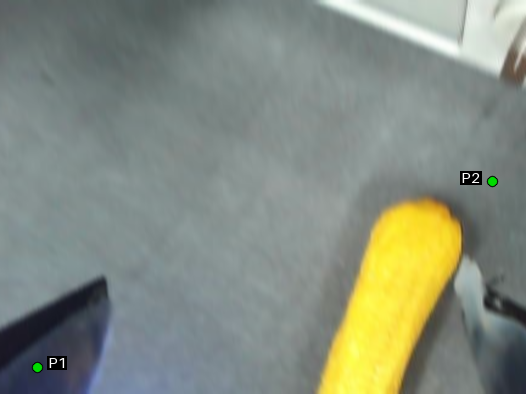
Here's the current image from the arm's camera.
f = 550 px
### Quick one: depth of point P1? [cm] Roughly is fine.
10 centimeters

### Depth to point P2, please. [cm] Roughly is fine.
28 centimeters

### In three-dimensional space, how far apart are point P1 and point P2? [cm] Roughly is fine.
25 centimeters

